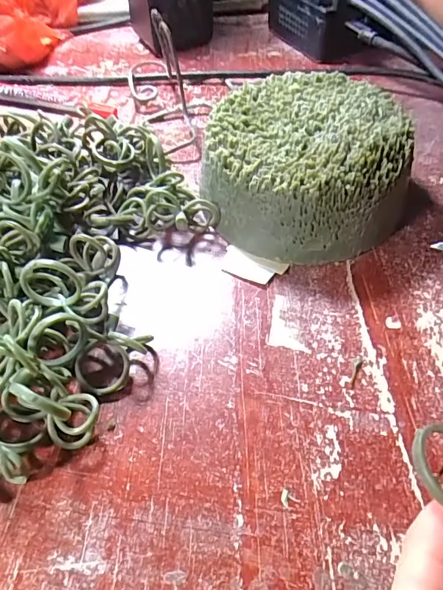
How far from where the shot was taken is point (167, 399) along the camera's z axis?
173 mm

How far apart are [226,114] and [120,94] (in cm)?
13.9

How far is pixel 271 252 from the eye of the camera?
21.7cm

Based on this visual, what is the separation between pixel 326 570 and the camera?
0.430ft

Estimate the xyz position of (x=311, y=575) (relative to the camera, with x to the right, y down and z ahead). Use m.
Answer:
(0.029, 0.090, 0.130)

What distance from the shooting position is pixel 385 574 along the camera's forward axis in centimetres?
13.0

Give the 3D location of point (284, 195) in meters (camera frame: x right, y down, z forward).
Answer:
(0.028, -0.043, 0.197)

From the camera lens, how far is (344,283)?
0.685 ft

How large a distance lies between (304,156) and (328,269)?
0.176ft

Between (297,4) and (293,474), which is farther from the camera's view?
(297,4)

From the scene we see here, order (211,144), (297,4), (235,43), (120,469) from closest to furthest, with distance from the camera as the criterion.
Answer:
1. (120,469)
2. (211,144)
3. (297,4)
4. (235,43)

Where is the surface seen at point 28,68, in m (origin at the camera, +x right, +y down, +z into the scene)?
(-0.148, -0.173, 0.355)

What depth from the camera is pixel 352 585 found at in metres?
0.13

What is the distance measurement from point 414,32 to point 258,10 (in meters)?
0.16

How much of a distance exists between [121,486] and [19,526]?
0.04 m

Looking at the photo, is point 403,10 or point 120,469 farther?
point 403,10

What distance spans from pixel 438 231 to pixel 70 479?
0.692ft

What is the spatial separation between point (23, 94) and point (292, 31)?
0.21m

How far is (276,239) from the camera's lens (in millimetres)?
211

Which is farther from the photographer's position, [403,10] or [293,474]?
[403,10]

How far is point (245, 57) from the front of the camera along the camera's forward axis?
0.36 m

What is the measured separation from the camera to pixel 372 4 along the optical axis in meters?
0.32

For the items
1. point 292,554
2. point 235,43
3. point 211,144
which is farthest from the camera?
point 235,43
